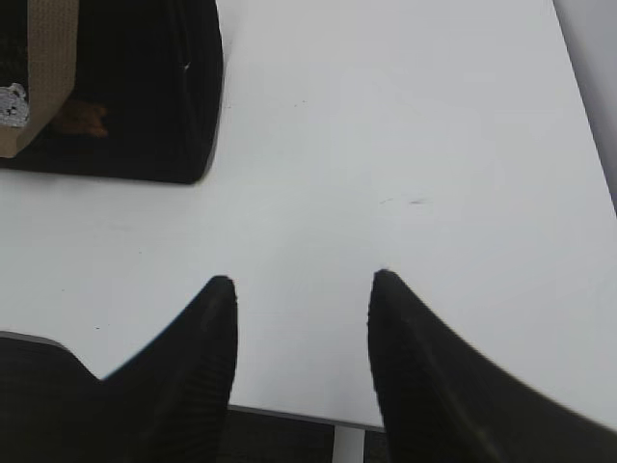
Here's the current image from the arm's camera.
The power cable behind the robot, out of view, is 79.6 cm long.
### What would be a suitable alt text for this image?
Two dark gripper fingers over a nearly empty white table with a black container in the corner.

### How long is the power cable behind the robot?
79.6 cm

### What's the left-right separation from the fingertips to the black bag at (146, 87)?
Approximately 0.099m to the left.

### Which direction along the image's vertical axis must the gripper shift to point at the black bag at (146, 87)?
The answer is up.

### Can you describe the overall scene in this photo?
A mostly bare white tabletop is seen from above, with two dark gripper fingers reaching in from the bottom edge. A black bag-like or box-like container sits in the top left corner, with a tan panel and an orange-brown item partly visible in it.

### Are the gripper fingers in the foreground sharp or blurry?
Slightly blurry

